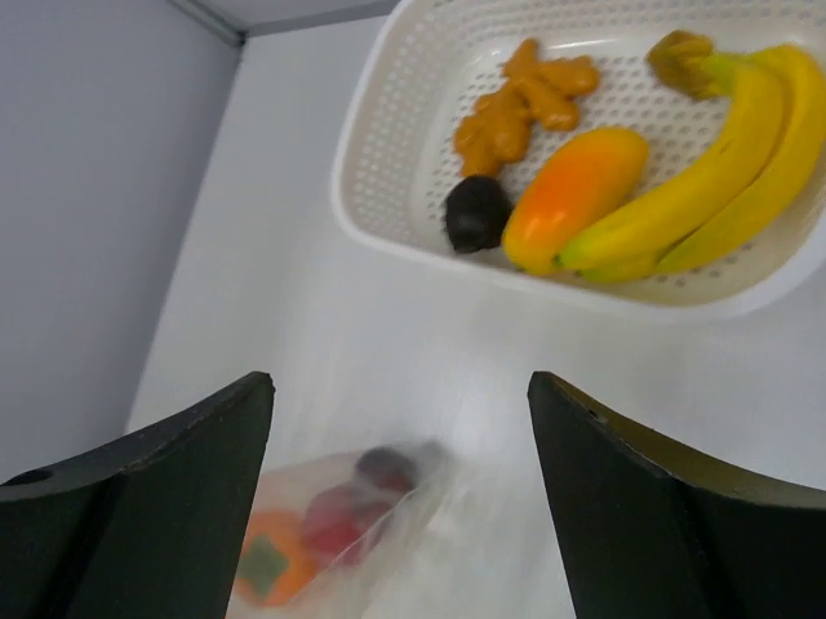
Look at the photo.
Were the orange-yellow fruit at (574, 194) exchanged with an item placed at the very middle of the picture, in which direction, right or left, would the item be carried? Right.
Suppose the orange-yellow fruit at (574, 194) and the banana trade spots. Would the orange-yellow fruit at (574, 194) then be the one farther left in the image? No.
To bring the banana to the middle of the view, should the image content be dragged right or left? Left.
